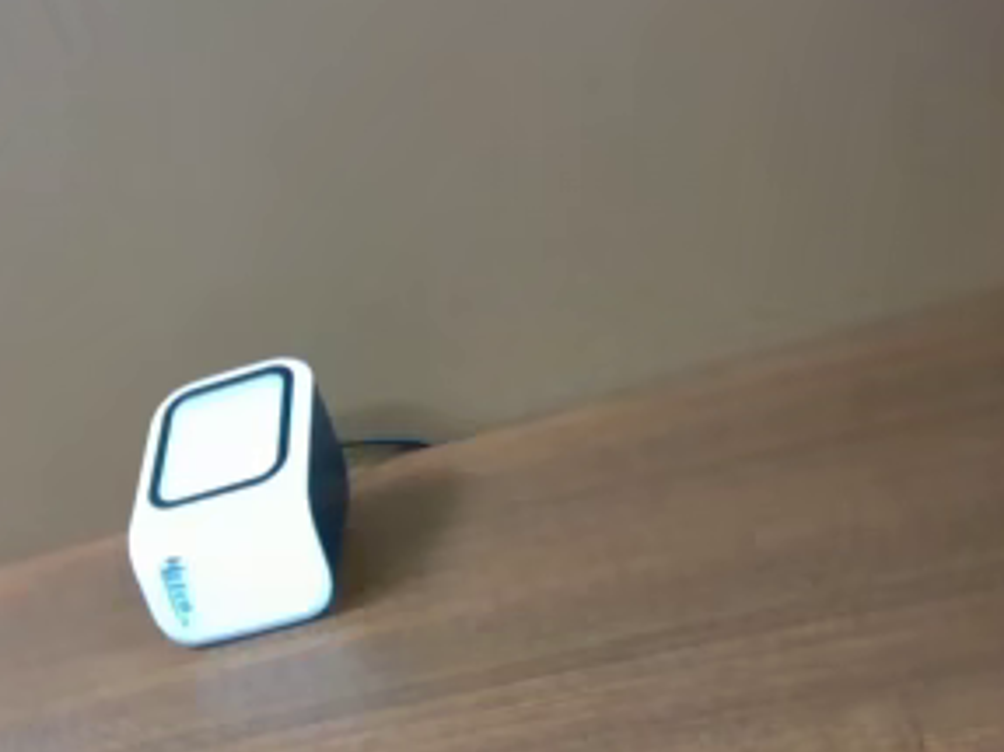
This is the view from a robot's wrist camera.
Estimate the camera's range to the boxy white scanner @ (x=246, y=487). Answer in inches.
The boxy white scanner @ (x=246, y=487) sits about 20.0 inches away.
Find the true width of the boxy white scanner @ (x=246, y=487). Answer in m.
It measures about 0.102 metres.
